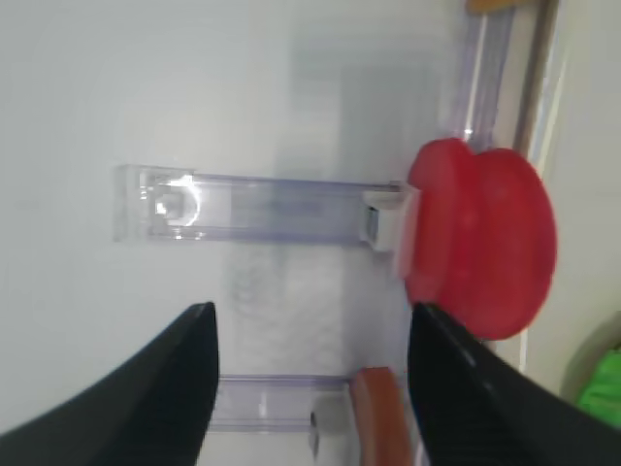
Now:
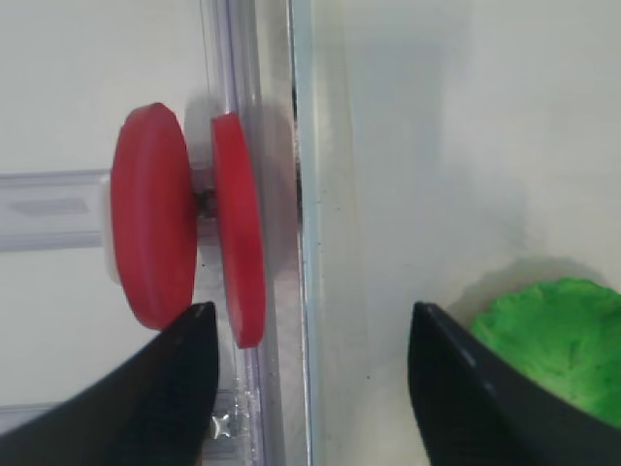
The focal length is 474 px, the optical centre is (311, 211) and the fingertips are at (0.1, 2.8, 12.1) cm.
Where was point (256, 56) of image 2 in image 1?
[497, 99]
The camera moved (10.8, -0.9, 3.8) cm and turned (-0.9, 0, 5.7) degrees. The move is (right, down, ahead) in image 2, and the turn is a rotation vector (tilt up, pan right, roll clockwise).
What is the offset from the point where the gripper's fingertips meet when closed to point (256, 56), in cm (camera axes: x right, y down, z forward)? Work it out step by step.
In image 1: (497, 99)
Lens distortion: small
Corrected for the turn = (497, 99) rotated by (0.9, 0, -5.7) degrees = (485, 73)
Parallax in x = 485 - 256 = 229 px
Pixels from centre = 485 - 311 = 174 px
Depth = (focal length * move right - pixels from centre * move ahead) / parallax = (474 * 10.8 - 174 * 3.8) / 229 = (5119.2 - 661.2) / 229 = 4458 / 229 = 19.5 cm
Right of the camera = (x - centre x) * depth / focal length = (256 - 311) * 19.5 / 474 = -2.3 cm
Down from the camera = (y - centre y) * depth / focal length = (56 - 211) * 19.5 / 474 = -6.4 cm
From the fingertips = (right, down, depth) - fingertips = (-2.3, -6.4, 19.5) - (0.1, 2.8, 12.1) = (-2.4, -9.2, 7.4) cm
Would closing now pinch that exact spot? no
